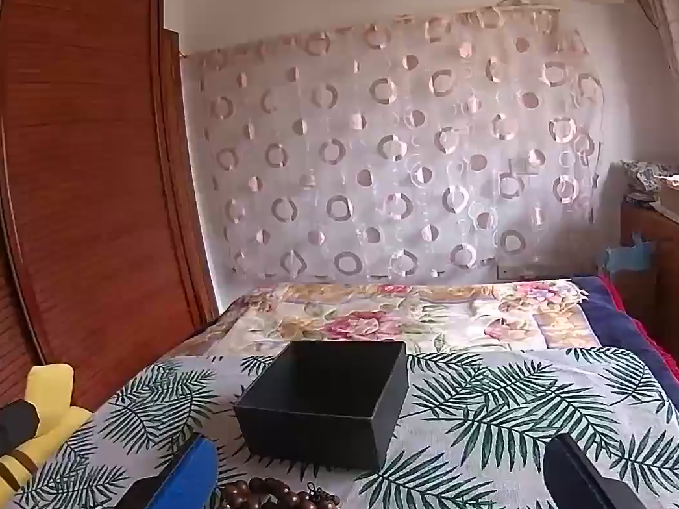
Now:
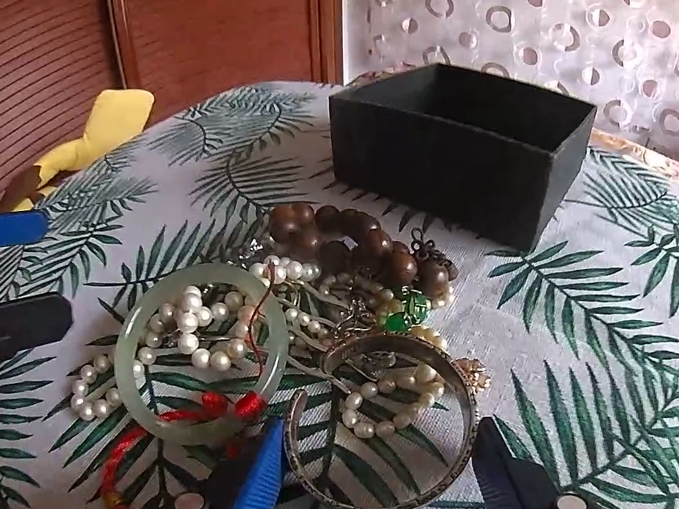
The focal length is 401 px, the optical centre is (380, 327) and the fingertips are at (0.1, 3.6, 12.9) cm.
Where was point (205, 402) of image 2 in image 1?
out of view
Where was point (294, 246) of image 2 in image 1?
out of view
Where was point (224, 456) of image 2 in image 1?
out of view
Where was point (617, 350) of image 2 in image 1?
[445, 507]
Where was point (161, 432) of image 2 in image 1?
out of view
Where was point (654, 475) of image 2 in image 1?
out of view
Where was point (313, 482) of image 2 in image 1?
out of view
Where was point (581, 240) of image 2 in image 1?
[413, 445]
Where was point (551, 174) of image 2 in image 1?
[374, 428]
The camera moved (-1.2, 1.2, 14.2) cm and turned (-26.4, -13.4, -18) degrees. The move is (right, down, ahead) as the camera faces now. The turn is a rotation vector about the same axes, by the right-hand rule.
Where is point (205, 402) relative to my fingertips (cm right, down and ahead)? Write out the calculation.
Same point in image 1: out of view, so can't triangulate
Depth ≈ 13.4 cm
Right of the camera ≈ -6.3 cm
Down from the camera ≈ 2.7 cm
Offset = (right, down, depth) - fingertips = (-6.3, 2.7, 13.4) - (0.1, 3.6, 12.9) = (-6.4, -0.9, 0.5) cm
Would closing now pinch that exact spot? no
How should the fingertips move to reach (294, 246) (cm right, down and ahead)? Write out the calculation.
Same point in image 1: out of view, so can't triangulate
Depth ≈ 16.9 cm
Right of the camera = (x - centre x) · depth / focal length = (294 - 380) · 16.9 / 401 = -3.6 cm
Down from the camera = (y - centre y) · depth / focal length = (246 - 327) · 16.9 / 401 = -3.4 cm
Offset = (right, down, depth) - fingertips = (-3.6, -3.4, 16.9) - (0.1, 3.6, 12.9) = (-3.7, -7.0, 4.0) cm
Would closing now pinch that exact spot? no
